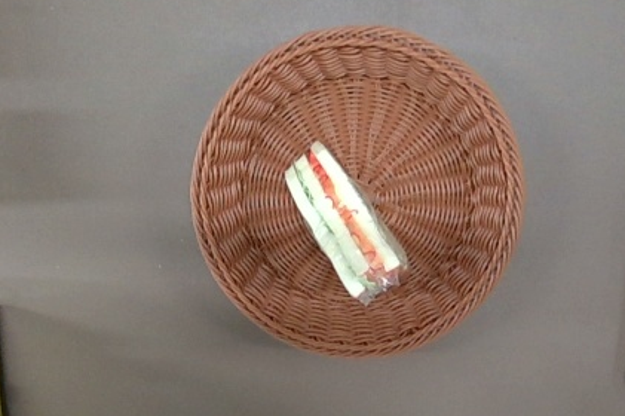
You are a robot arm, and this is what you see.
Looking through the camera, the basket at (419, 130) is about 20.9 inches away.
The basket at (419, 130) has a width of 11.4 inches.
